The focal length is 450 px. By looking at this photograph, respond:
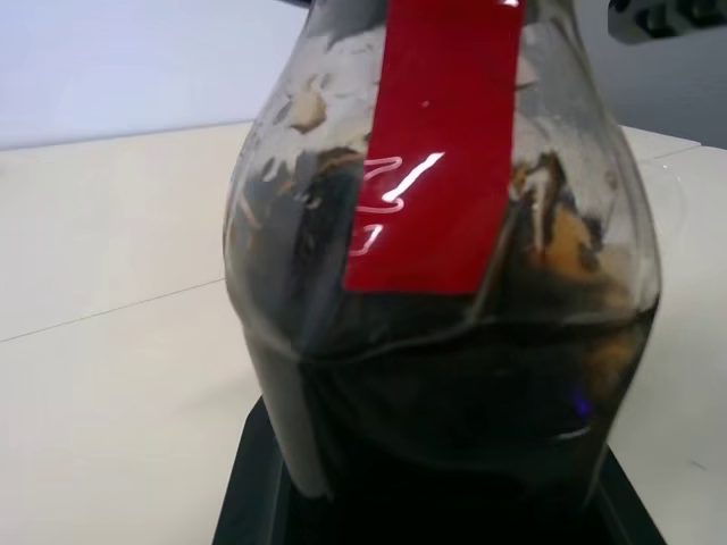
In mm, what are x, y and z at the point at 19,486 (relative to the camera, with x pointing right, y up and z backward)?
(-123, -75, -159)

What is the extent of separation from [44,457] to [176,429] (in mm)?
47

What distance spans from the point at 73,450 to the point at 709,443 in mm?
256

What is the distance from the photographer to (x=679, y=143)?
1.942 feet

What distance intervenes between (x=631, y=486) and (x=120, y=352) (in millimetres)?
221

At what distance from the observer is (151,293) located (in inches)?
10.38

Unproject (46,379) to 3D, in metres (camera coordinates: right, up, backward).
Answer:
(-0.145, -0.048, -0.203)

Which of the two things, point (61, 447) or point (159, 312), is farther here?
point (159, 312)

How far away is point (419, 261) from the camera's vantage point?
10.7cm

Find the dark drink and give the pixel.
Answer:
(477, 399)

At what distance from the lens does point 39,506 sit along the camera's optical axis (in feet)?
0.50

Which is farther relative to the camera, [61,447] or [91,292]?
[91,292]

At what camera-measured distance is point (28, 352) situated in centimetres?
21.8

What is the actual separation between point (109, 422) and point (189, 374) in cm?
3.8

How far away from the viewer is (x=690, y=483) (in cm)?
16.9

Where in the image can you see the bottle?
[454, 260]

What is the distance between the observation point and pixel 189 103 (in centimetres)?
57.5

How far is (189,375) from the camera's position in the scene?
20.9cm

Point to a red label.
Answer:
(437, 148)
